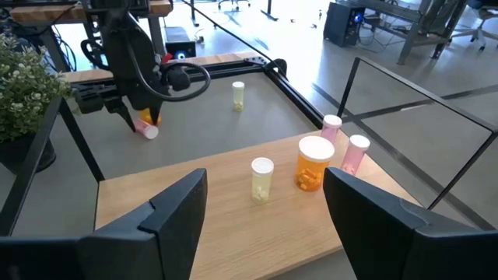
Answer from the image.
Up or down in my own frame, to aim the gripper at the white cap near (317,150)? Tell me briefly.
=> Move down.
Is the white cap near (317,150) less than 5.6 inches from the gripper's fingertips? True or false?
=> False.
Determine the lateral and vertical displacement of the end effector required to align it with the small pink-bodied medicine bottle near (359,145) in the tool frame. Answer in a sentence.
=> It's 5.4 inches to the right and 2.7 inches down in the gripper's frame.
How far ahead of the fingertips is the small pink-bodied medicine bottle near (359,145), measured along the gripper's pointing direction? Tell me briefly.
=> It's 8.4 inches.
